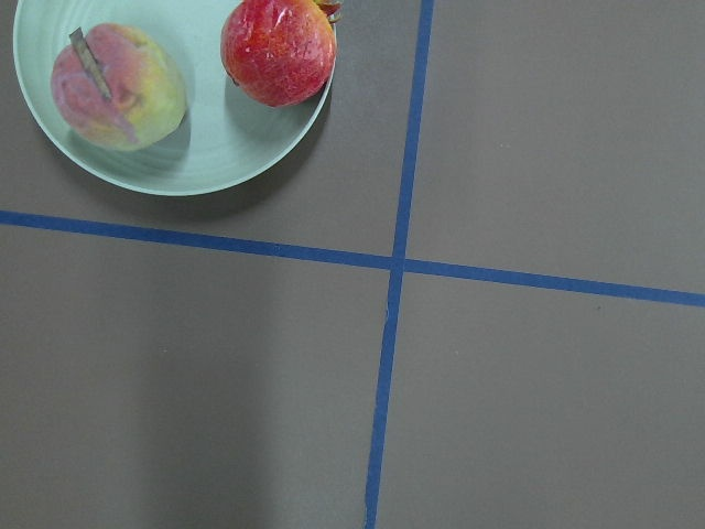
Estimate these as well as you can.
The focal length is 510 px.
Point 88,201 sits 384 millimetres from the camera.
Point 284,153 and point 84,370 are 220 millimetres apart.
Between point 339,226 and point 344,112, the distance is 91 millimetres.
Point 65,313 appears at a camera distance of 379 millimetres.
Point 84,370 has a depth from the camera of 379 millimetres.
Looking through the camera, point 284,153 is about 370 millimetres away.
